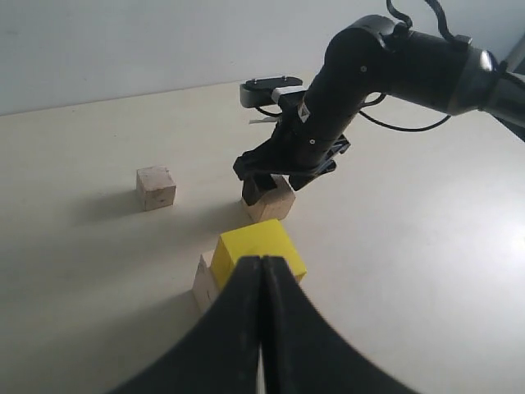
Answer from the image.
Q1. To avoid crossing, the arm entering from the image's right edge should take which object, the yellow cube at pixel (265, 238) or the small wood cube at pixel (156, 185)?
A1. the yellow cube

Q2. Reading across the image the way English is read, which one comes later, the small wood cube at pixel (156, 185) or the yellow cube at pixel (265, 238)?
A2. the yellow cube

